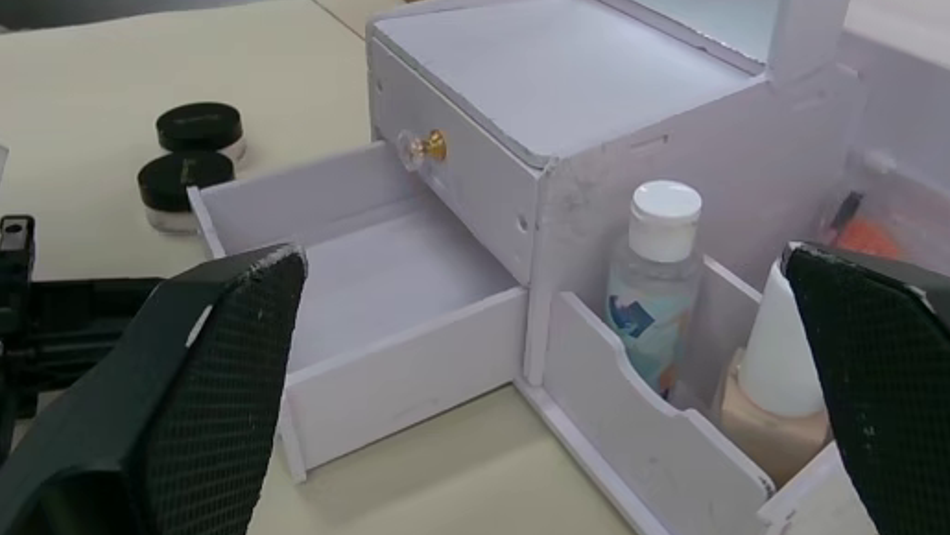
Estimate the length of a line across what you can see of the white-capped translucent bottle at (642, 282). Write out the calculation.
Real size ≈ 3.1 cm
Edges: (610, 276), (697, 293)
Size in pixels = √((697 − 610)² + (293 − 276)²) = 89 px
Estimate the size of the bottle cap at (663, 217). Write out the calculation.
Real size ≈ 2.7 cm
Edges: (657, 260), (670, 181)
Size in pixels = √((670 − 657)² + (260 − 181)²) = 80 px
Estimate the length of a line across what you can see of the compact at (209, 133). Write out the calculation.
Real size ≈ 5.0 cm
Edges: (157, 133), (242, 133)
Size in pixels = 242 − 157 = 85 px
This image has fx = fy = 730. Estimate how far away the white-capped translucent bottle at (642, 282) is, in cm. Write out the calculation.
Distance from the camera = focal length × real size / size in pixels = 730 × 3.1 / 89 = 25.4 cm
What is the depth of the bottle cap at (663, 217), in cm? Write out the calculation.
Distance from the camera = focal length × real size / size in pixels = 730 × 2.7 / 80 = 24.6 cm
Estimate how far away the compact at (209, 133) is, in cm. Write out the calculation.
Distance from the camera = focal length × real size / size in pixels = 730 × 5.0 / 85 = 42.9 cm
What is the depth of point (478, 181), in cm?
28.9
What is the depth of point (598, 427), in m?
0.265
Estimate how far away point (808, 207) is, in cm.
34.9
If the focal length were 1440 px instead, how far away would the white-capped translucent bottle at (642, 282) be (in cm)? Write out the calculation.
Distance from the camera = focal length × real size / size in pixels = 1440 × 3.1 / 89 = 50.2 cm
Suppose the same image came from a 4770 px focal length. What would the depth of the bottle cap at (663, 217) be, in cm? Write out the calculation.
Distance from the camera = focal length × real size / size in pixels = 4770 × 2.7 / 80 = 161.0 cm
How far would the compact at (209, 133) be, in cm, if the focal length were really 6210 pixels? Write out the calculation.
Distance from the camera = focal length × real size / size in pixels = 6210 × 5.0 / 85 = 365.3 cm
